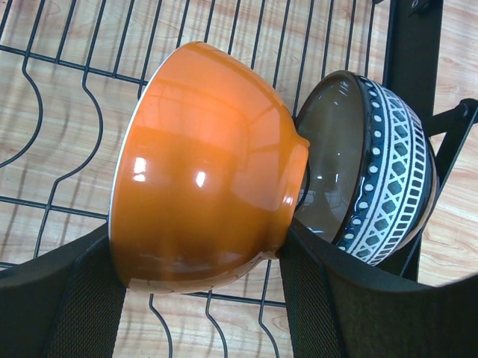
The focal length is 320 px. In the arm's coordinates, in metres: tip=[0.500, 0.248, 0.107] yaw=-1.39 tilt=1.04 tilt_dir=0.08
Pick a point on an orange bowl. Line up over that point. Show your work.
Orange bowl: pixel (205, 164)
Spot straight below the gripper: (206, 219)
Offset right in the picture ≈ -0.008 m
Offset up in the picture ≈ 0.013 m
Picture right, in the arm's axes = (cos(yaw), sin(yaw)) = (cos(-1.39), sin(-1.39)) = (0.180, -0.984)
Picture up, in the arm's axes = (-sin(yaw), cos(yaw)) = (0.984, 0.180)
Move = offset right · picture right + offset up · picture up = -0.008 · (0.180, -0.984) + 0.013 · (0.984, 0.180) = (0.011, 0.010) m
Target = tip + move = (0.500, 0.248) + (0.011, 0.010) = (0.511, 0.258) m
Distance to move = √(0.011² + 0.010²) = 0.015 m
Lined up before the move (within 0.02 m)? 0.015 < 0.02, so yes
